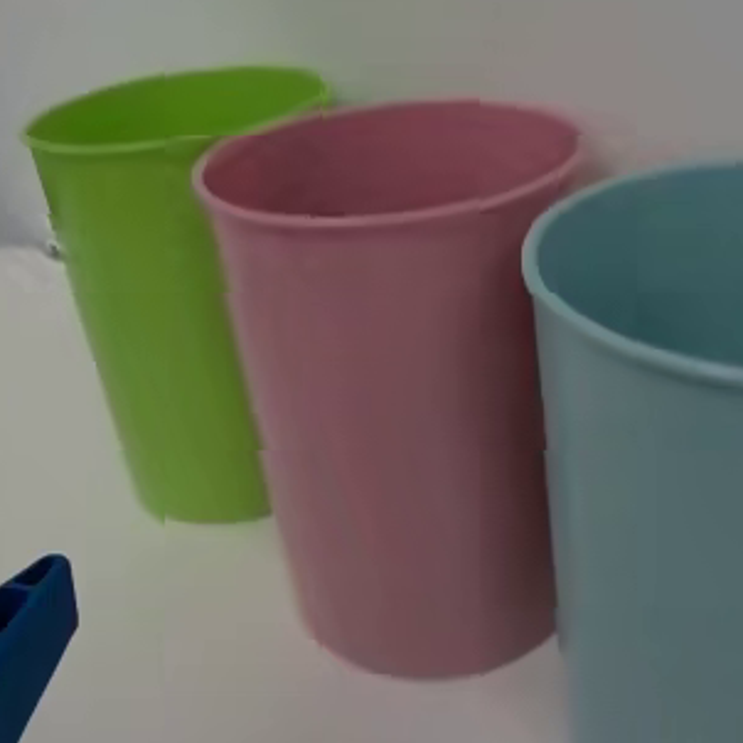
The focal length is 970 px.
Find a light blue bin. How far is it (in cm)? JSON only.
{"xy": [704, 377], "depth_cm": 22.5}
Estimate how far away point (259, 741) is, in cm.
40.6
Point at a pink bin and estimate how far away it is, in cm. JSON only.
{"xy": [385, 328], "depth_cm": 34.8}
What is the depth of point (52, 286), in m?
0.876
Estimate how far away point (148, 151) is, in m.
0.442
